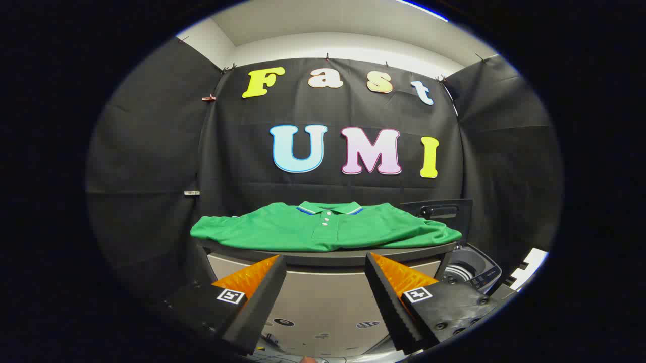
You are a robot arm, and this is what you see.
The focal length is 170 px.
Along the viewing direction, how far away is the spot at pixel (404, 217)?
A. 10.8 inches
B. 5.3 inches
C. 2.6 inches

A

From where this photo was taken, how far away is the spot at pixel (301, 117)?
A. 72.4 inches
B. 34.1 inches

B

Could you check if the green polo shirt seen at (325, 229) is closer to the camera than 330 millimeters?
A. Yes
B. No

A

